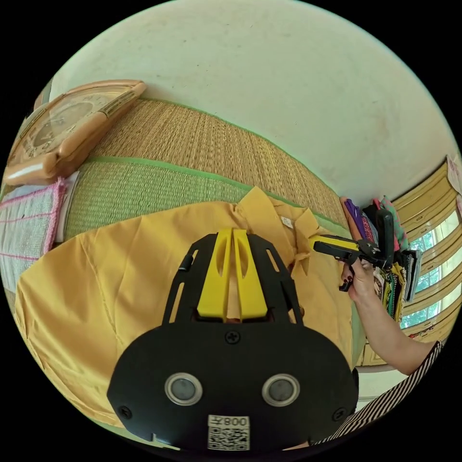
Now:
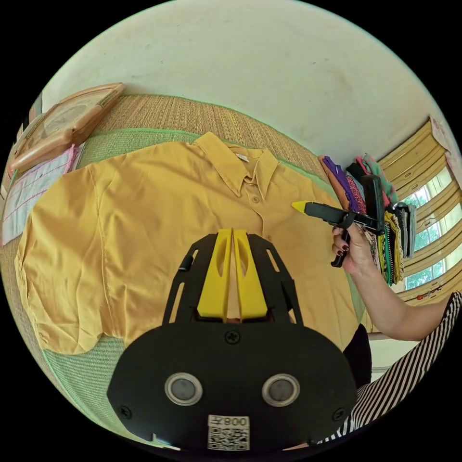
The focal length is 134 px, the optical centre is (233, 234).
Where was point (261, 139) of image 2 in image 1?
[298, 186]
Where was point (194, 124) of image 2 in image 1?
[233, 163]
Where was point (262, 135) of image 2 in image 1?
[298, 179]
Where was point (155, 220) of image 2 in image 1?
hidden
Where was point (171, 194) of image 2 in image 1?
hidden
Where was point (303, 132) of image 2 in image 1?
[333, 173]
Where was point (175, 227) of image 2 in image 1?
hidden
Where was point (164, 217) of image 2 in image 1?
hidden
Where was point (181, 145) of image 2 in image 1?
[222, 209]
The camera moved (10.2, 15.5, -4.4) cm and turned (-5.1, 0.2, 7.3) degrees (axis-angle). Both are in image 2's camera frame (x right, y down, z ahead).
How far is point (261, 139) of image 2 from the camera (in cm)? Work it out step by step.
Match in image 1: (298, 186)
Lens distortion: too large to triangulate
Depth by eye ≈ 49.3 cm
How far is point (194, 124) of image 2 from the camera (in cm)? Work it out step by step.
Match in image 1: (233, 163)
Lens distortion: too large to triangulate
Depth by eye ≈ 34.9 cm
